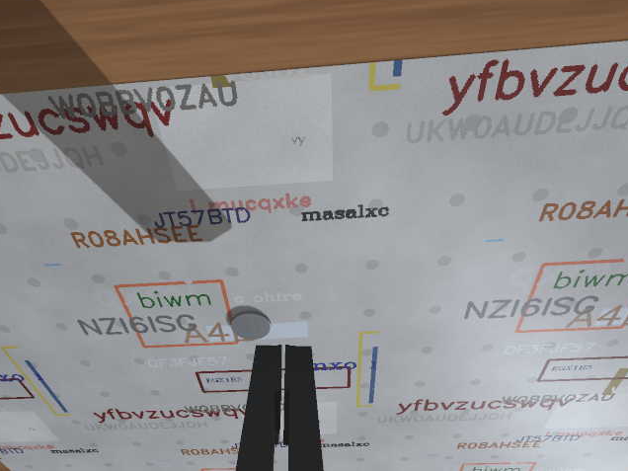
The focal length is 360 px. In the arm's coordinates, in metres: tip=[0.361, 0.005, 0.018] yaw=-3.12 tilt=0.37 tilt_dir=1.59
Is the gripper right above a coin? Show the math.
Coin: pixel (251, 325)
Going straight down, the gripper lands at: (284, 312)
Gap right in the image ≈ -0.015 m
Gap up in the image ≈ -0.007 m
Image right, in the arm's axes = (cos(yaw), sin(yaw)) = (cos(-3.12), sin(-3.12)) = (-1.000, -0.022)
Image up, in the arm's axes = (-sin(yaw), cos(yaw)) = (0.022, -1.000)
Move = gap right × image right + gap up × image up = -0.015 × (-1.000, -0.022) + (-0.007) × (0.022, -1.000) = (0.015, 0.007) m
Goal = tip + move = (0.361, 0.005) + (0.015, 0.007) = (0.376, 0.012) m
Distance to move = √(0.015² + 0.007²) = 0.017 m
Lined up (within 0.02 m)? 0.017 < 0.02, so yes
